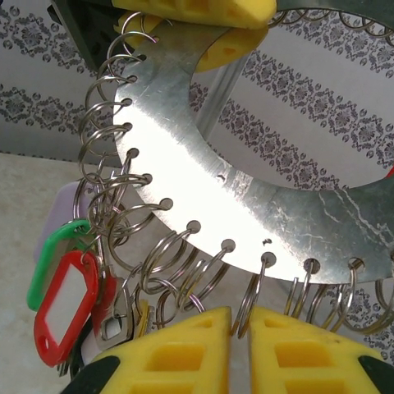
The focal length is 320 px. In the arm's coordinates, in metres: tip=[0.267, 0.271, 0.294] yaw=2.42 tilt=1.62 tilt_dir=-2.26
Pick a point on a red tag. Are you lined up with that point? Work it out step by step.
Red tag: at (62, 315)
Spot straight below the gripper: (241, 322)
Gap right in the image ≈ -0.050 m
Gap up in the image ≈ 0.017 m
Image right, in the arm's axes = (cos(yaw), sin(yaw)) = (cos(2.42), sin(2.42)) = (-0.751, 0.661)
Image up, in the arm's axes = (-sin(yaw), cos(yaw)) = (-0.661, -0.751)
Move = gap right * image right + gap up * image up = -0.050 * (-0.751, 0.661) + 0.017 * (-0.661, -0.751) = (0.026, -0.046) m
Target = tip + move = (0.267, 0.271) + (0.026, -0.046) = (0.293, 0.225) m
Length of the move = sqrt(0.026^2 + (-0.046)^2) = 0.053 m
Lined up (within 0.02 m)? 0.053 >= 0.02, so no
